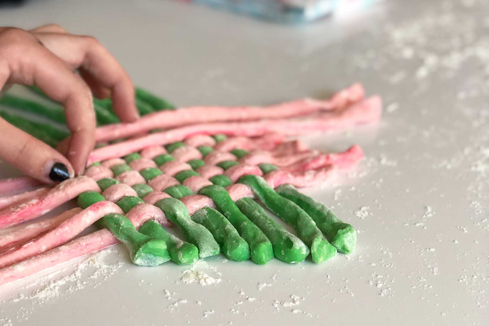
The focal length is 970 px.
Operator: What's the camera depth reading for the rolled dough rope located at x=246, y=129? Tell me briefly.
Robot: The depth is 473 millimetres.
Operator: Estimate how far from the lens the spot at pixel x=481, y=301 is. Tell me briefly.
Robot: 369 millimetres or so.
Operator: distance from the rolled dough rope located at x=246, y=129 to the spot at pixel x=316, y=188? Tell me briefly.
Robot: Around 54 millimetres, point to point.
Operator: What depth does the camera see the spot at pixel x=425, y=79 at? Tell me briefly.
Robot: Roughly 588 millimetres from the viewpoint.
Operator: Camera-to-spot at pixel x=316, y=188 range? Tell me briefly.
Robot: Roughly 439 millimetres from the viewpoint.
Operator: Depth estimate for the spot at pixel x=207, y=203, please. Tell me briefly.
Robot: The camera is 404 millimetres from the spot at pixel x=207, y=203.
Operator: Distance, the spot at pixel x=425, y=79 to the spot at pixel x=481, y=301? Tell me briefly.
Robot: Approximately 245 millimetres.
